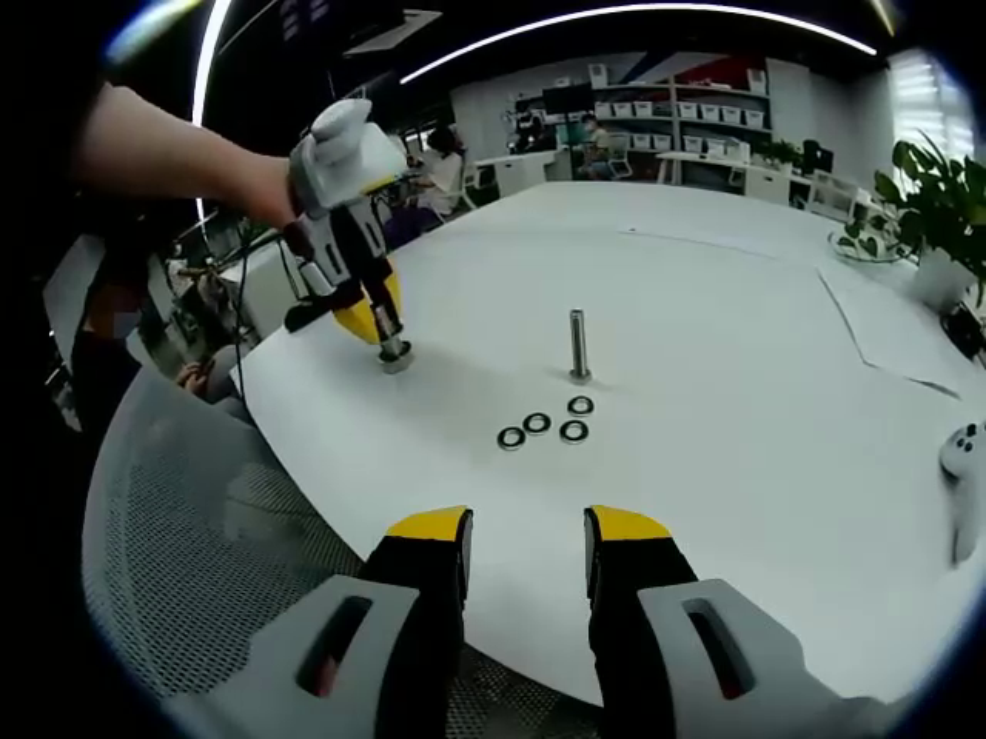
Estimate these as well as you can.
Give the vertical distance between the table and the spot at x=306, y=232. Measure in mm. 159 millimeters
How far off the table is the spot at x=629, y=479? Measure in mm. 0 millimeters
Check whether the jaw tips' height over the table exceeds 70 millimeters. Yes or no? no
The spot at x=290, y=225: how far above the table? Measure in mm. 170 millimeters
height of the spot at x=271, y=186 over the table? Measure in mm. 209 millimeters
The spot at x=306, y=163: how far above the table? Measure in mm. 209 millimeters
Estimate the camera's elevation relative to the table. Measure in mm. 177 millimeters
